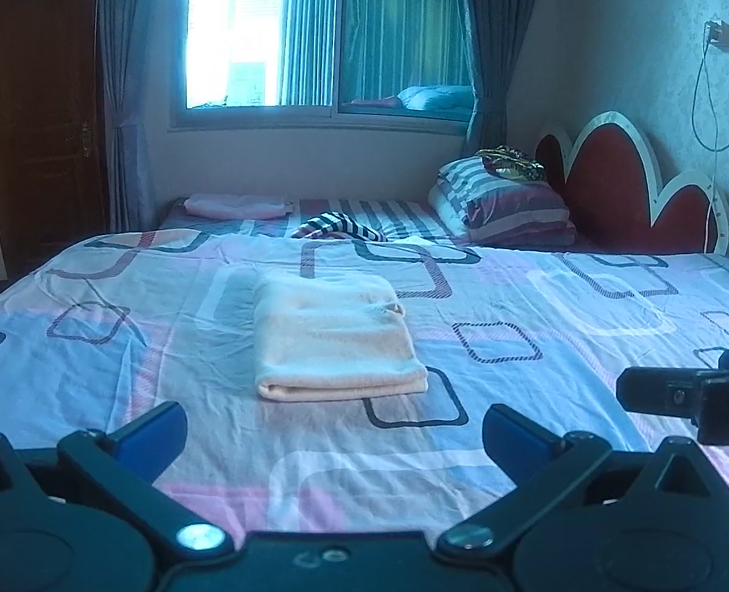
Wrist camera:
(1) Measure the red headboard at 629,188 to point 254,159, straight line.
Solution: I get 1.84 m.
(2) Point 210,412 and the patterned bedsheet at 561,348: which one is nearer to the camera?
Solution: Looks like point 210,412.
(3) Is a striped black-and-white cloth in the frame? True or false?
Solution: True
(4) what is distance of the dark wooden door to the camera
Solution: I'd say 1.90 m.
